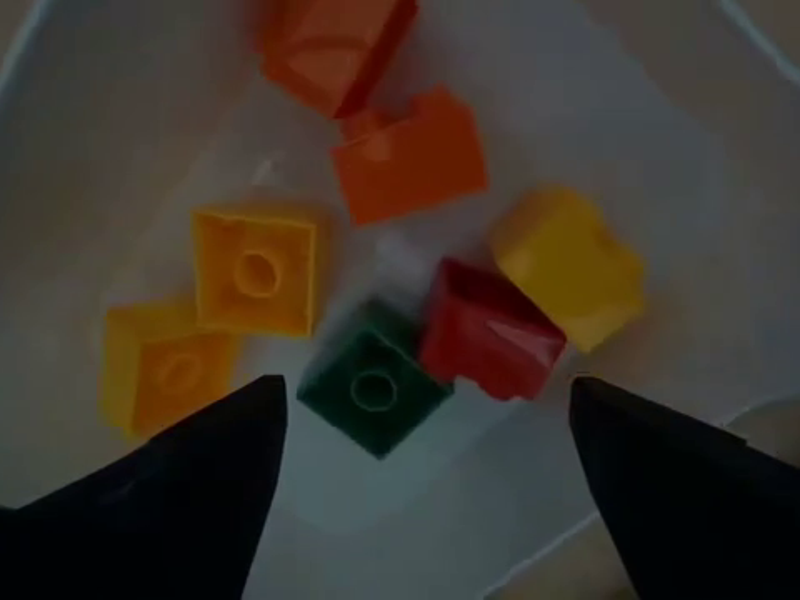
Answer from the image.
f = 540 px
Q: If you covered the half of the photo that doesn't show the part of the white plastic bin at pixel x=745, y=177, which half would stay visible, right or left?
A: Right
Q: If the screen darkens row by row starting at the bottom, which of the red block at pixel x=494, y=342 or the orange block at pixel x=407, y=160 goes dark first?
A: The red block
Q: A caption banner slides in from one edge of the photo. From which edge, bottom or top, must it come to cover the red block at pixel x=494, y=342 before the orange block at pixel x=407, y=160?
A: Bottom
